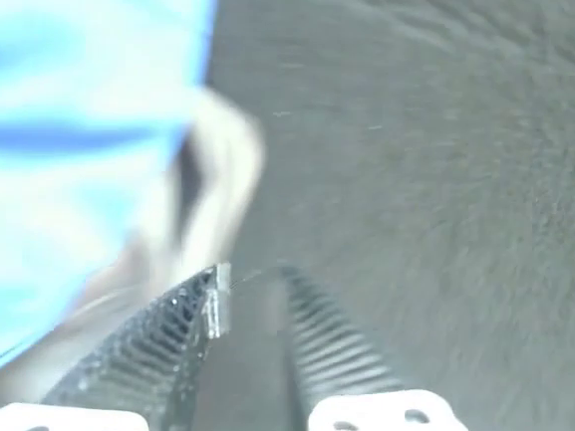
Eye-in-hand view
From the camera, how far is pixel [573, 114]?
0.221m
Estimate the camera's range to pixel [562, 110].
0.221m
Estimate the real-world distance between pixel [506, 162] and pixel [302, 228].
0.102m
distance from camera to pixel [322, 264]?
0.219m
